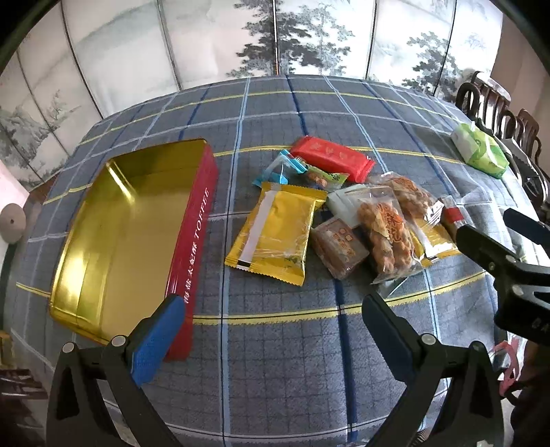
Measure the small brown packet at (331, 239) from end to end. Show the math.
True size ≈ 5.0 cm
Edge pixels: (319, 224), (354, 268)
Size in the image = √((354 - 319)² + (268 - 224)²) = 56 px
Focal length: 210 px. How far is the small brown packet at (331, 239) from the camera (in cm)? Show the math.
Distance from the camera = focal length · true size / size in the image = 210 · 5.0 / 56 = 18.8 cm
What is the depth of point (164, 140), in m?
0.317
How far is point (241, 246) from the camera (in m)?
0.196
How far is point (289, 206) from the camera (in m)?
0.203
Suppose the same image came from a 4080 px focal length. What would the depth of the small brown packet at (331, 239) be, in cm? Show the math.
Distance from the camera = focal length · true size / size in the image = 4080 · 5.0 / 56 = 364.3 cm
